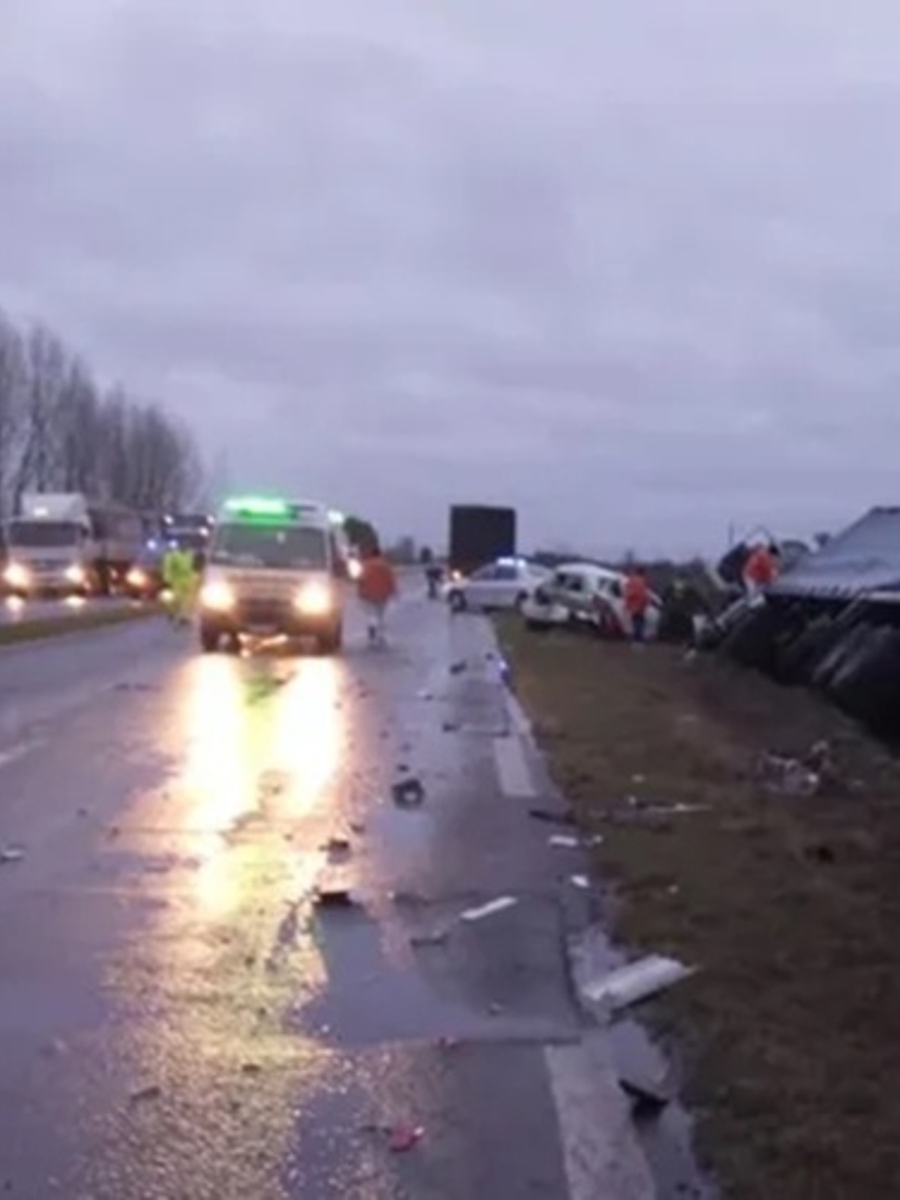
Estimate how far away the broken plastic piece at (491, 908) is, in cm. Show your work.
Edge pixels: (460, 919), (516, 897)
True size ≈ 28.5 cm
Apparent size = √((516 - 460)² + (919 - 897)²) = 60 px
Focal length ≈ 2300 px
Depth = focal length × true size / apparent size = 2300 × 28.5 / 60 = 1092.5 cm
